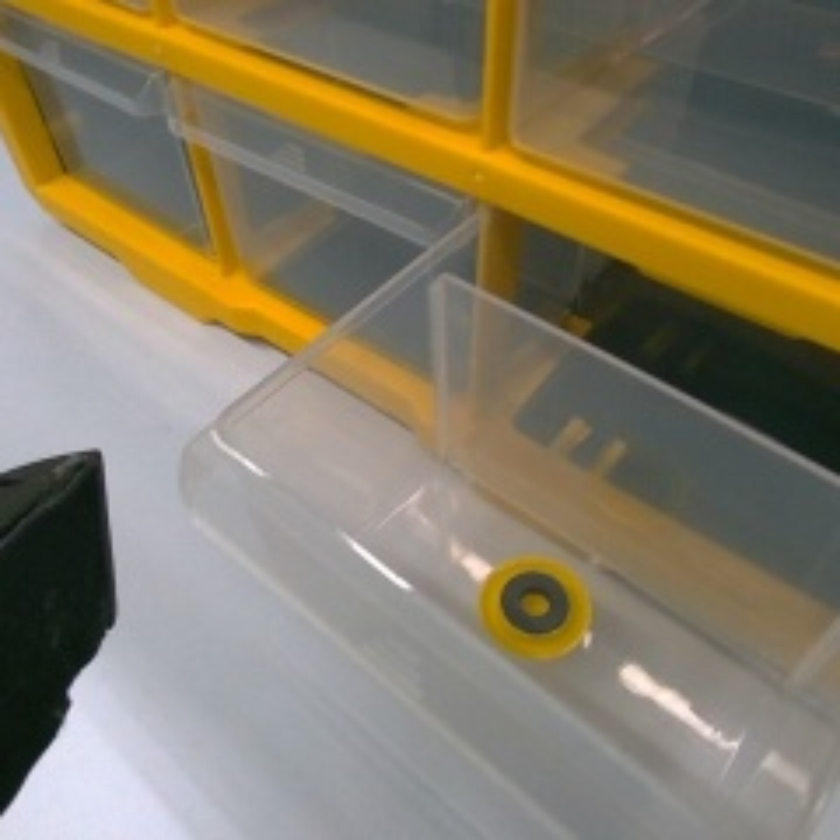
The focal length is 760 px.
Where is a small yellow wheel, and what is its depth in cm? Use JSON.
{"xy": [533, 596], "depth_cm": 20.5}
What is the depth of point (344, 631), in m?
0.13
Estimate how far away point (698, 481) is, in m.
0.17
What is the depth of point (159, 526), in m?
0.26
